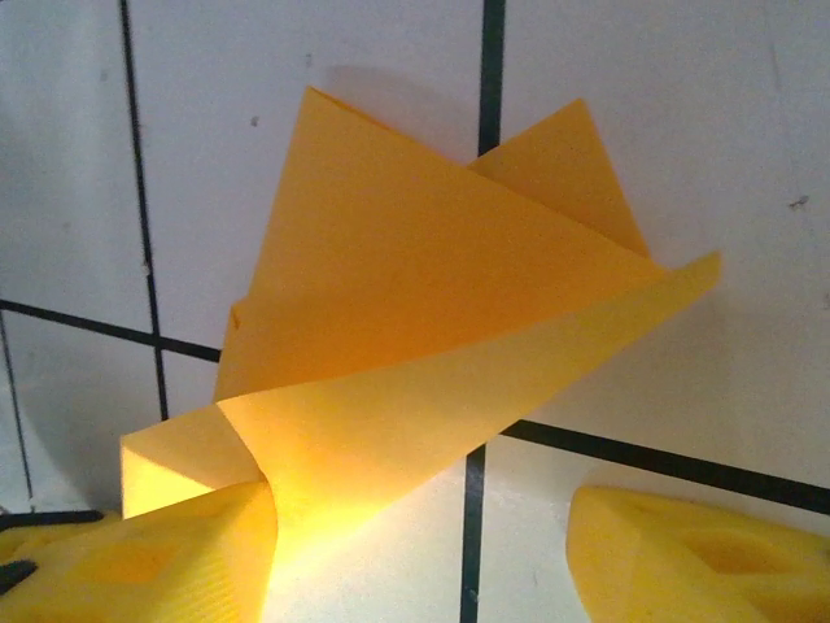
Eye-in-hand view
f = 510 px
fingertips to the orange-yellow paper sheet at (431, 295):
right by 0.1 centimeters, up by 3.7 centimeters and forward by 1.2 centimeters
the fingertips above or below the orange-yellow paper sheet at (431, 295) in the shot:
below
